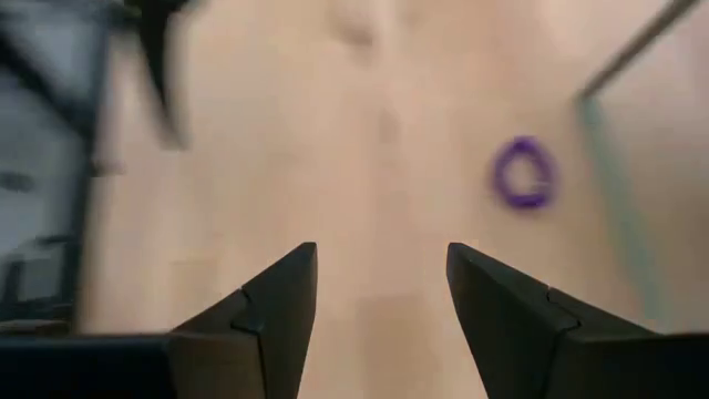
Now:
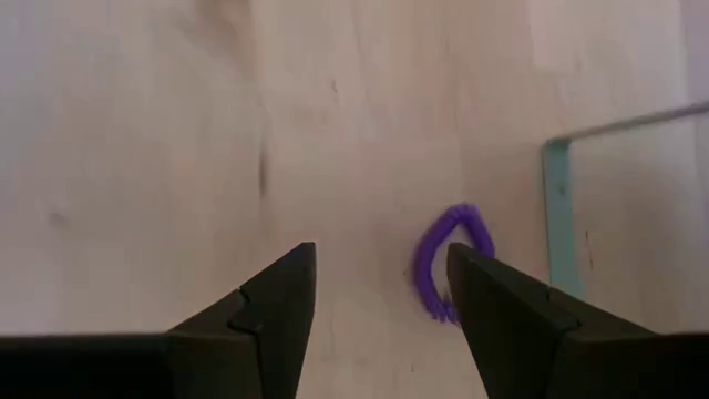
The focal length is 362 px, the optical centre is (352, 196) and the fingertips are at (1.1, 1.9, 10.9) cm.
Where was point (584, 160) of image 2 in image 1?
[611, 106]
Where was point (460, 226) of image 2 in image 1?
[521, 148]
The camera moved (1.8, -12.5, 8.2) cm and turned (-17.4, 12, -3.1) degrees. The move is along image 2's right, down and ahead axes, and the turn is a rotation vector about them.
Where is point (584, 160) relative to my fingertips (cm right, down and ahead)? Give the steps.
In image 1: (611, 106)
Lens distortion: small
Corrected for the turn = (611, 106) rotated by (17.4, -12, 3.1) degrees = (539, 9)
Shift in y = 9 - 160 = -151 px
Pixels from centre = 9 - 196 = -187 px
Depth = (focal length × move down - pixels from centre × move ahead) / shift = (362 × (-12.5) - (-187) × 8.2) / (-151) = (-4525 - (-1533.4)) / (-151) = -2991.6 / (-151) = 19.8 cm
Right of the camera = (x - centre x) × depth / focal length = (584 - 352) × 19.8 / 362 = 12.7 cm
Down from the camera = (y - centre y) × depth / focal length = (160 - 196) × 19.8 / 362 = -2.0 cm
From the fingertips = (right, down, depth) - fingertips = (12.7, -2.0, 19.8) - (1.1, 1.9, 10.9) = (11.6, -3.9, 8.9) cm
If I closed now, would that point be between the fingertips? no
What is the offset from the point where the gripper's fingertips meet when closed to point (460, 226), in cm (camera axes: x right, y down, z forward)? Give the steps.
In image 1: (521, 148)
Lens distortion: small
Corrected for the turn = (521, 148) rotated by (17.4, -12, 3.1) degrees = (451, 43)
Shift in y = 43 - 226 = -183 px
Pixels from centre = 43 - 196 = -153 px
Depth = (focal length × move down - pixels from centre × move ahead) / shift = (362 × (-12.5) - (-153) × 8.2) / (-183) = (-4525 - (-1254.6)) / (-183) = -3270.4 / (-183) = 17.9 cm
Right of the camera = (x - centre x) × depth / focal length = (460 - 352) × 17.9 / 362 = 5.3 cm
Down from the camera = (y - centre y) × depth / focal length = (226 - 196) × 17.9 / 362 = 1.5 cm
From the fingertips = (right, down, depth) - fingertips = (5.3, 1.5, 17.9) - (1.1, 1.9, 10.9) = (4.2, -0.4, 7.0) cm
If I closed now, would that point be between the fingertips? no
